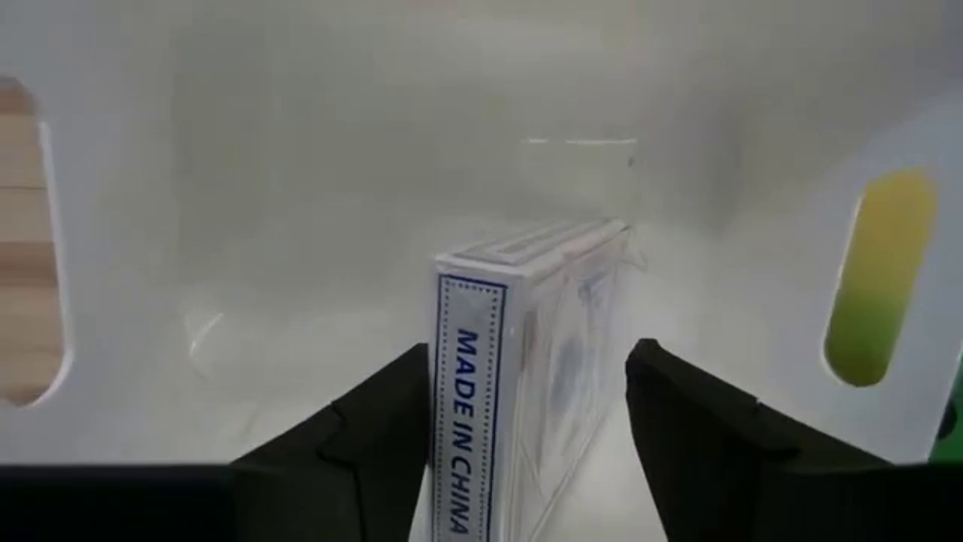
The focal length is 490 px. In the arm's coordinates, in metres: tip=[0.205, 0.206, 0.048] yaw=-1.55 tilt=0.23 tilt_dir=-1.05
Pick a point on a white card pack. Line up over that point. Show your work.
White card pack: at (504, 375)
Where the gripper would land: (481, 292)
Error right in the picture ~ -0.011 m (measured parallel to the ground, though from here the point appears right of the landing spot)
Error up in the picture ~ 0.008 m (measured parallel to the ground, though from here the point appears below the landing spot)
Picture right, in the arm's axes = (cos(yaw), sin(yaw)) = (cos(-1.55), sin(-1.55)) = (0.021, -1.000)
Picture up, in the arm's axes = (-sin(yaw), cos(yaw)) = (1.000, 0.021)
Move = error right * picture right + error up * picture up = -0.011 * (0.021, -1.000) + 0.008 * (1.000, 0.021) = (0.008, 0.011) m
Goal = tip + move = (0.205, 0.206) + (0.008, 0.011) = (0.213, 0.217) m
Distance to move = sqrt(0.008**2 + 0.011**2) = 0.014 m
Lined up to begin with (within 0.02 m)? 0.014 < 0.02, so yes
